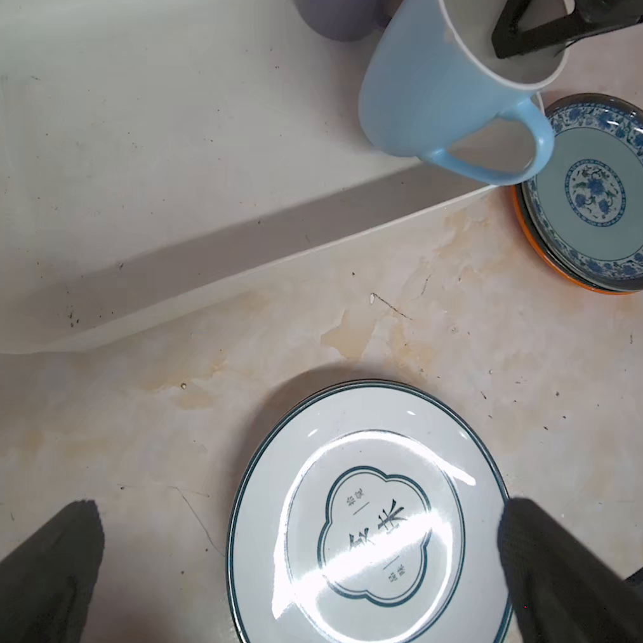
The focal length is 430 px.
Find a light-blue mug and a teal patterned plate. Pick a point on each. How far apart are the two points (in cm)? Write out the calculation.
Light-blue mug: at (439, 85), depth ~ 23.4 cm
Teal patterned plate: at (613, 209), depth ~ 33.9 cm
Offset across the image ~ 18.1 cm
Depth offset = 33.9 - 23.4 = 10.5 cm
Straight-line distance = sqrt(offset across the image**2 + depth offset**2) = sqrt(18.1**2 + 10.5**2) = 20.9 cm
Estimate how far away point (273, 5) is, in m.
0.347
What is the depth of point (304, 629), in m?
0.260
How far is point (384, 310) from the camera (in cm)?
31.2
